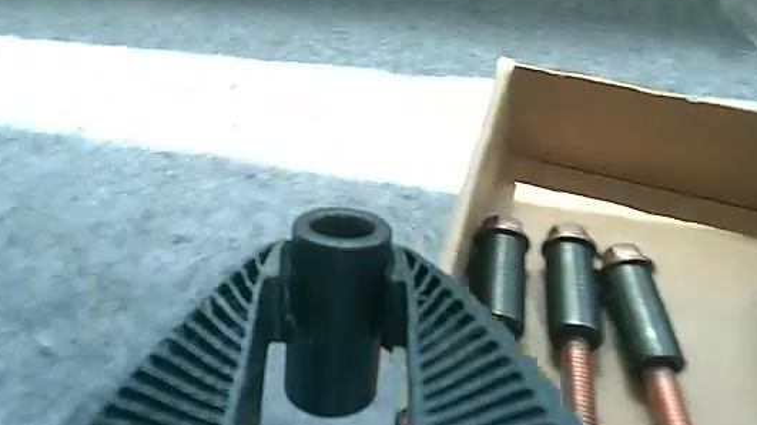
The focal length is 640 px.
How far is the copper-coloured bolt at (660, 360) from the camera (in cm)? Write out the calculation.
Real size ≈ 1.6 cm
Opposite edges: (630, 370), (682, 354)
Size in the image = √((682 - 630)² + (370 - 354)²) = 54 px
Distance = focal length · real size / size in the image = 640 · 1.6 / 54 = 19.0 cm
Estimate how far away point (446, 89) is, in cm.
32.6
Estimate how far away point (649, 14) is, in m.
0.379
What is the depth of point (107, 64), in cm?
34.0
